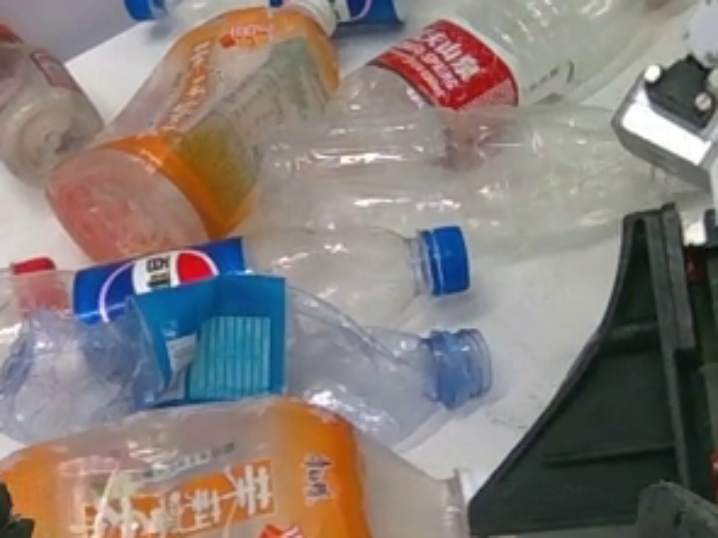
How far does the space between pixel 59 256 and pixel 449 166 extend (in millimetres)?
212

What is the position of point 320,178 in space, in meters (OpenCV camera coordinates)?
(-0.018, -0.040, 0.491)

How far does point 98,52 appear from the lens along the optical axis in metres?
0.68

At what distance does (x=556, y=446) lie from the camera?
13.79 inches

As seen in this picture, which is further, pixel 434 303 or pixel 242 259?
pixel 434 303

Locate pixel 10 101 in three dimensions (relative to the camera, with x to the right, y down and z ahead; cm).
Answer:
(-18.5, -8.8, 57.1)

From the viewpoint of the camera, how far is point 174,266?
455mm

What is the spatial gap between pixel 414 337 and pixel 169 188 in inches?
5.07

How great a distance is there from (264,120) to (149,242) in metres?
0.08

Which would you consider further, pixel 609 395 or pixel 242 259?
pixel 242 259

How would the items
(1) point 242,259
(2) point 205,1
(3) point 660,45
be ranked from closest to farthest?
(1) point 242,259, (3) point 660,45, (2) point 205,1

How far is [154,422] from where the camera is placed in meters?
0.39

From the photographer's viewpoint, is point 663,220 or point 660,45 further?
point 660,45

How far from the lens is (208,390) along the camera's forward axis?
0.42m

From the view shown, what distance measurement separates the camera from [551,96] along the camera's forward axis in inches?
21.91

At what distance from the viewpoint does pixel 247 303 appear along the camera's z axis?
1.425ft

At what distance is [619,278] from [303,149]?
0.20 metres

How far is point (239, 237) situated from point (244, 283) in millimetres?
51

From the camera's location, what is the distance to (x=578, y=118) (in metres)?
0.53

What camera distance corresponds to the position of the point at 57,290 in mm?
475

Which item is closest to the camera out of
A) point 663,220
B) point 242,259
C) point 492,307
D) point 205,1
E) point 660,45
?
point 663,220

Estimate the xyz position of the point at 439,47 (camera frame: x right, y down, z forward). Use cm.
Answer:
(4.0, -11.0, 54.3)

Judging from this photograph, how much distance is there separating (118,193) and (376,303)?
0.13 metres
